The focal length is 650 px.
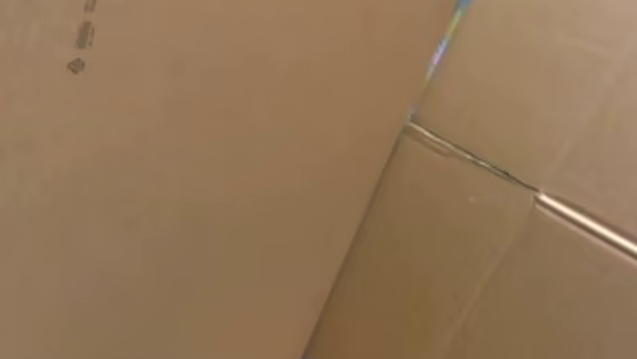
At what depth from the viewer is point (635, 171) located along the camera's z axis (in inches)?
33.36

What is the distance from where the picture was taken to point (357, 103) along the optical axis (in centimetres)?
83.7

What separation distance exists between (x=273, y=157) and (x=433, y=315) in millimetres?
417

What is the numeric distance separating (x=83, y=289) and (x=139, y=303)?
3.77 inches

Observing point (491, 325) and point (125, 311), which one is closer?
point (125, 311)

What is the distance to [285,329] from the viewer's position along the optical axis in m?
1.022

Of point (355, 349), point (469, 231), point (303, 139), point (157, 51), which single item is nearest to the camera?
point (157, 51)

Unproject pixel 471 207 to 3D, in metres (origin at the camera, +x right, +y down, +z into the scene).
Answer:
(0.208, 0.040, 0.964)

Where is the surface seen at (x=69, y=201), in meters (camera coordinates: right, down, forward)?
(-0.210, 0.018, 0.523)

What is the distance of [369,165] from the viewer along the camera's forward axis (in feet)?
3.139

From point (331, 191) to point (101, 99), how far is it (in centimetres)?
45.6

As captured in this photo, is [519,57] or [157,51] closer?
[157,51]

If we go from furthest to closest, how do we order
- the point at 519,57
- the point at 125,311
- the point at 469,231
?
the point at 469,231, the point at 519,57, the point at 125,311

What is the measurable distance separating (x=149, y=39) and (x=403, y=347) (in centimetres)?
71.0

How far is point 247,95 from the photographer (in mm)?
651

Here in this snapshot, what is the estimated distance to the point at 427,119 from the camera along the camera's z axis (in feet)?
3.248

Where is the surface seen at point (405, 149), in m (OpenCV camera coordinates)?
(0.124, -0.044, 1.012)

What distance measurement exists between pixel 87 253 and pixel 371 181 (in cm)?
51.2

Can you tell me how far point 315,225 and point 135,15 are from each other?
49.1 centimetres

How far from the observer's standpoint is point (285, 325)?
101.7 cm

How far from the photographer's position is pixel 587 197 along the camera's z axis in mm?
881

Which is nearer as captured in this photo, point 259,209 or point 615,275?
point 259,209

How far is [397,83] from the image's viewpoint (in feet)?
2.931
